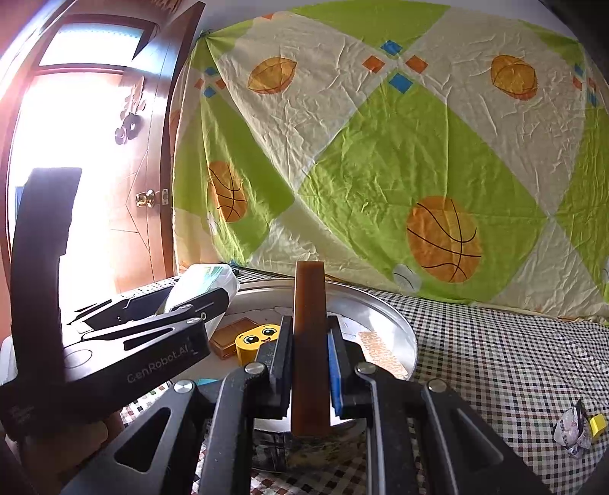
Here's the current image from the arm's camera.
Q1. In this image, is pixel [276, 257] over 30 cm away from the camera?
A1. Yes

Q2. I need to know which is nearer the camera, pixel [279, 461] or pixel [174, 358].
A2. Pixel [174, 358]

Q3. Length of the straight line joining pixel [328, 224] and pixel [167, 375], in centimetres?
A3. 44.2 cm

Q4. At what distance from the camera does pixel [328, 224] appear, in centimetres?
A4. 48.9 cm

